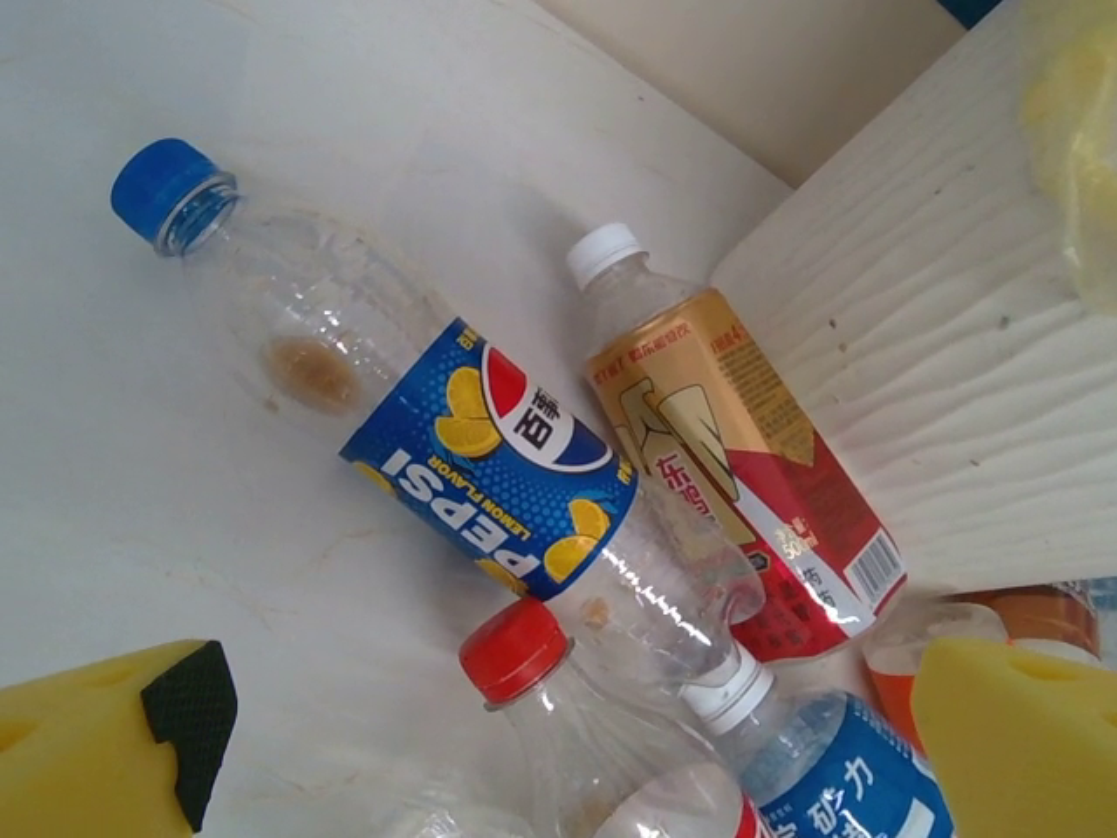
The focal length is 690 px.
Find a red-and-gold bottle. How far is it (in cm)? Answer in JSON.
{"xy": [742, 472], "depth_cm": 24.4}
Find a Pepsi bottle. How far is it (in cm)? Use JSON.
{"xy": [498, 454], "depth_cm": 19.4}
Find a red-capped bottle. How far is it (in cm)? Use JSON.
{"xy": [543, 699], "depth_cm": 19.3}
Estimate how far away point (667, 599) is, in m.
0.210
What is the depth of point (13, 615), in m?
0.170
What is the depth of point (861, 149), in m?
0.291
